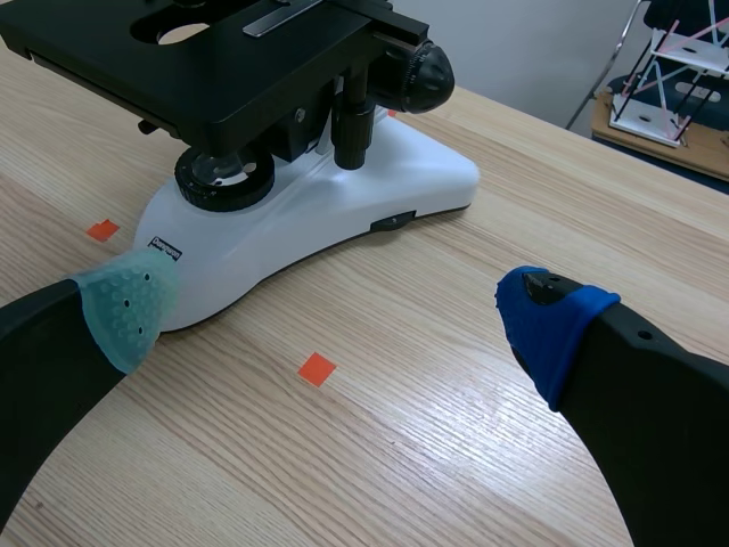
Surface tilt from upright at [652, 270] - 90°
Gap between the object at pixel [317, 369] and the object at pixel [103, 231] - 196 mm
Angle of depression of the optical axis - 54°
